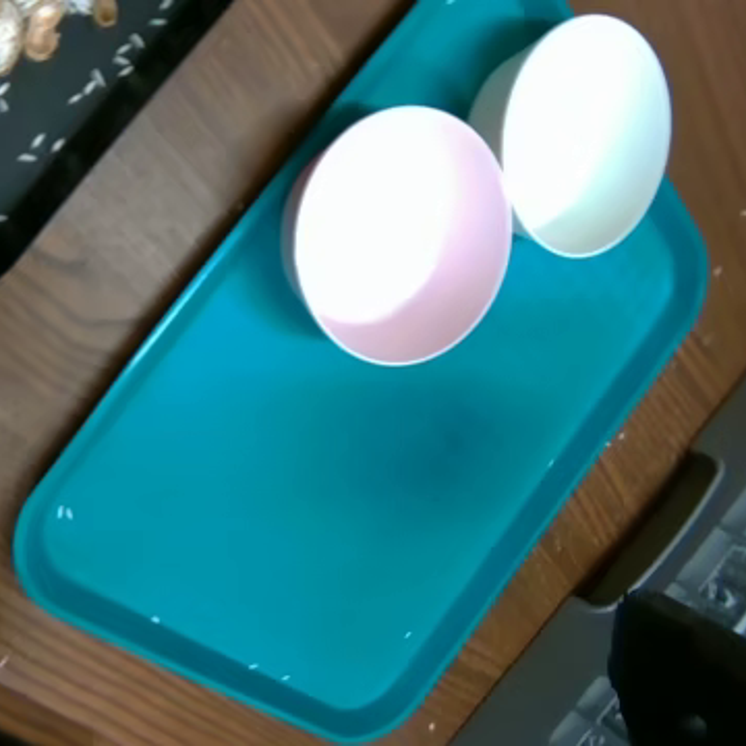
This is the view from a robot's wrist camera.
Am I, at my fingertips, closer than 25 inches to the pale pink bowl at pixel <400, 220>? Return JSON.
=> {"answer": true}
Work out how far the gripper fingertips are from the small white cup at pixel <570, 112>. Measure in inches. Return JSON.
=> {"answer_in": 14.4}
